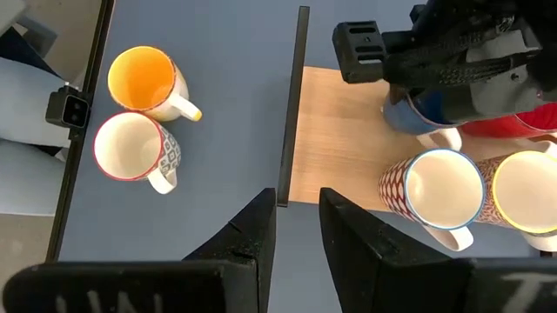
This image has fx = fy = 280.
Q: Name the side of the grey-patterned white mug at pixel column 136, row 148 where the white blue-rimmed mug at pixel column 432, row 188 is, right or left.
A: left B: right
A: B
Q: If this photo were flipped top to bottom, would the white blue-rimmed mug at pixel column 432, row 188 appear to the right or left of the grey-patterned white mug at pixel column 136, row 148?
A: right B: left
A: A
